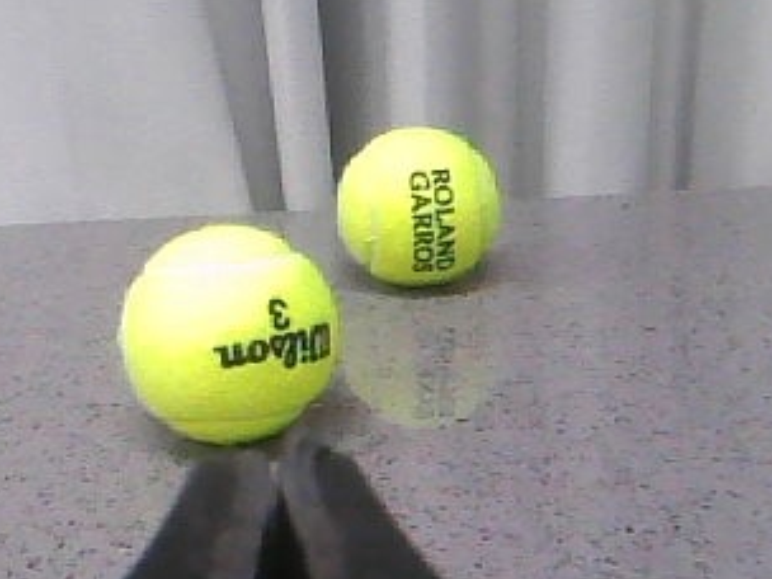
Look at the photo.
Input: Hey, how wide's the tennis ball at pixel (227,336)?
Output: About 67 mm.
